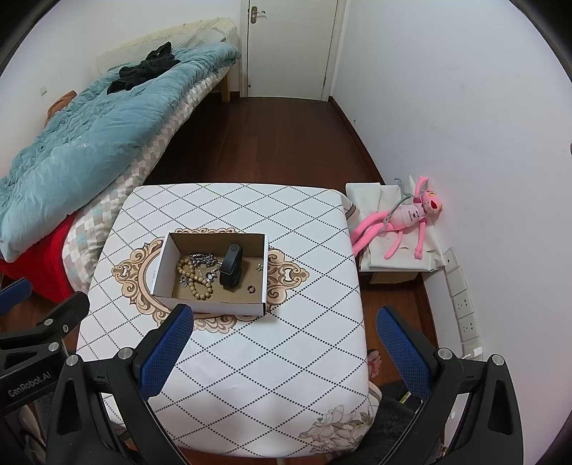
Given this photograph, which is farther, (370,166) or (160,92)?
(370,166)

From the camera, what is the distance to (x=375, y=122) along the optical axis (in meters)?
1.149

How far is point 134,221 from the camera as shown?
43.6 cm

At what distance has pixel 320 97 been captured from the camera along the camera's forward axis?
1939 millimetres

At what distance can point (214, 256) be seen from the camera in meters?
0.398

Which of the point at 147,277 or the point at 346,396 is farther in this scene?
the point at 147,277

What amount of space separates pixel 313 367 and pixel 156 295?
0.272m

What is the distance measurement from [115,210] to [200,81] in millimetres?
1026

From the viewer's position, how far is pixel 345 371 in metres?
0.307

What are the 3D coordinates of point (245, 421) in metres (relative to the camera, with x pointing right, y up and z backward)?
(-0.060, -0.273, -0.252)

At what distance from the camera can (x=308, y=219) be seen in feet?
1.556

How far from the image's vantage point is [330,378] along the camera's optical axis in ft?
0.985

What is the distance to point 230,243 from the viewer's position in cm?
37.3

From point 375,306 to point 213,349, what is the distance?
2.326ft

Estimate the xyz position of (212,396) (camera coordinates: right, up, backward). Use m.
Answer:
(-0.112, -0.239, -0.270)

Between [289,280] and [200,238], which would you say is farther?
[289,280]

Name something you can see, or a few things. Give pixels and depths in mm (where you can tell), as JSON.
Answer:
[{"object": "small table", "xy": [286, 358], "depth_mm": 317}, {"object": "small ring", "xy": [252, 288]}, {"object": "silver chain", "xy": [202, 259]}, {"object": "open white cardboard box", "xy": [163, 263], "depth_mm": 324}, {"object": "wooden bead bracelet", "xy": [193, 275]}, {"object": "teal duvet", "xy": [82, 136]}]

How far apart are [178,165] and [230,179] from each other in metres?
0.397
